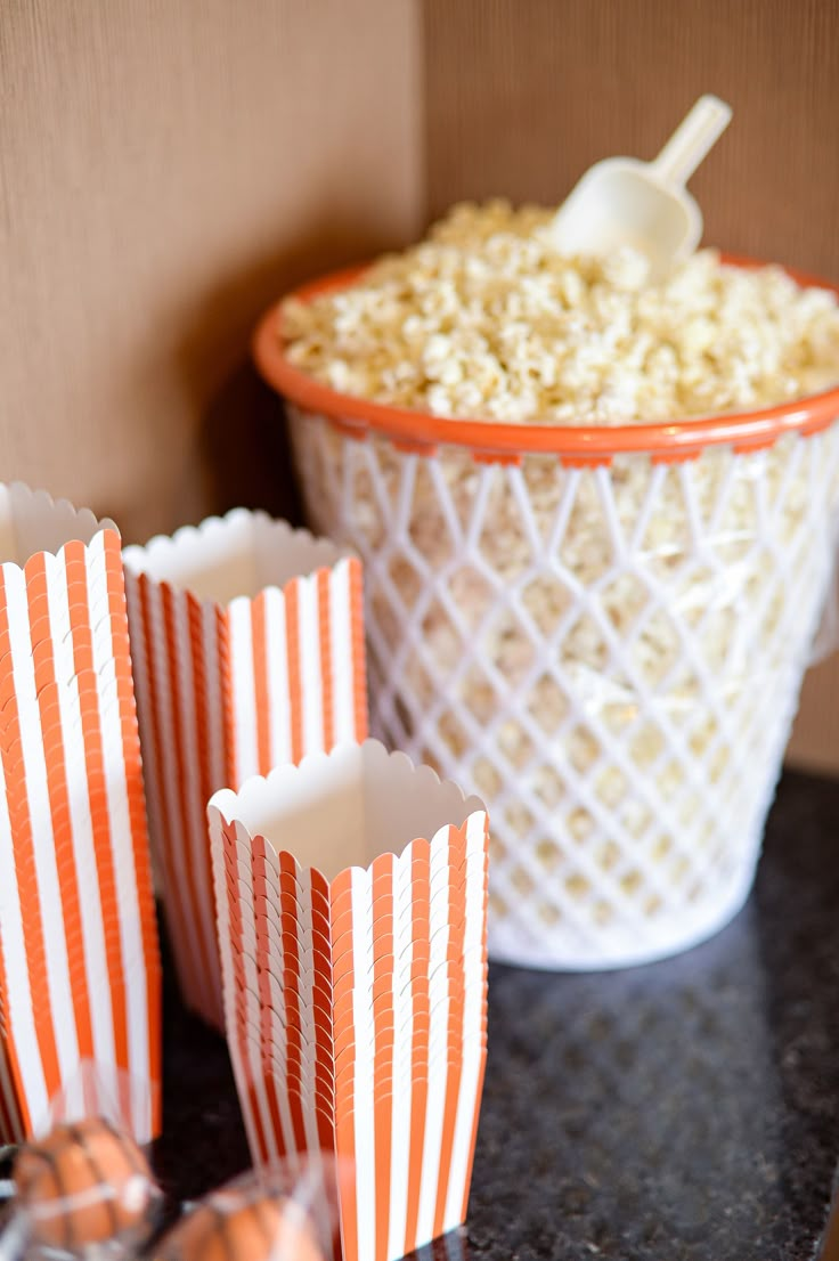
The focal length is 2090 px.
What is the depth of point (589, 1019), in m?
0.933
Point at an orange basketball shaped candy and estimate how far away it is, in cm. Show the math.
Position in the image: (83, 1185)
Opposite edges: (16, 1192), (153, 1179)
Size in the image = sqrt((153 - 16)**2 + (1192 - 1179)**2) = 138 px
Physical size ~ 4.5 cm
Distance from the camera = focal length * physical size / size in the image = 2090 * 4.5 / 138 = 68.2 cm
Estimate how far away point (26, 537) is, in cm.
80.5
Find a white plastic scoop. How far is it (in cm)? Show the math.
Position in the image: (644, 197)
Opposite edges: (562, 252), (731, 116)
Size in the image = sqrt((731 - 562)**2 + (252 - 116)**2) = 217 px
Physical size ~ 9.7 cm
Distance from the camera = focal length * physical size / size in the image = 2090 * 9.7 / 217 = 93.4 cm
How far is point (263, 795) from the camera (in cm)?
77.8
